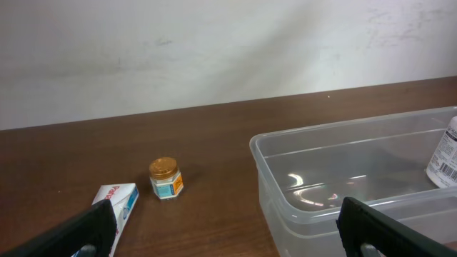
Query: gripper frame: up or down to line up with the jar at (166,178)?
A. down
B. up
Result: A
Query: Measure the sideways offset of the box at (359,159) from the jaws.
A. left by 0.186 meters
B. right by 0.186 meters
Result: B
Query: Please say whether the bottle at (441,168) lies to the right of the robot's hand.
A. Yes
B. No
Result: A
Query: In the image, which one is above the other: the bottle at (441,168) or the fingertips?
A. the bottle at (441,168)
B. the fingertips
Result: A
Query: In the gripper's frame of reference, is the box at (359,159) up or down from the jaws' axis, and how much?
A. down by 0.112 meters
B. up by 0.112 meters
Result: A
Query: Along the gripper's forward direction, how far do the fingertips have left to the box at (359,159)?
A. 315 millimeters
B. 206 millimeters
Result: B
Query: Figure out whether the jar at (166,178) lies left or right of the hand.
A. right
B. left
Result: B
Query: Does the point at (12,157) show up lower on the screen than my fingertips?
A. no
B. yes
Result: A
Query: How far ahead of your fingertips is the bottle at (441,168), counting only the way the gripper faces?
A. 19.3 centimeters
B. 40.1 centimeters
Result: A
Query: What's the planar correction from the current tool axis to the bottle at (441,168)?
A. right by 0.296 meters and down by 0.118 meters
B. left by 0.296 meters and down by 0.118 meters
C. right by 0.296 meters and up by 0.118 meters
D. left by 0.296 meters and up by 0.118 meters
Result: A
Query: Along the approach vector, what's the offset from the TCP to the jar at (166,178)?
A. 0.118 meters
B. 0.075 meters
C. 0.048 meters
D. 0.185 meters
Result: D
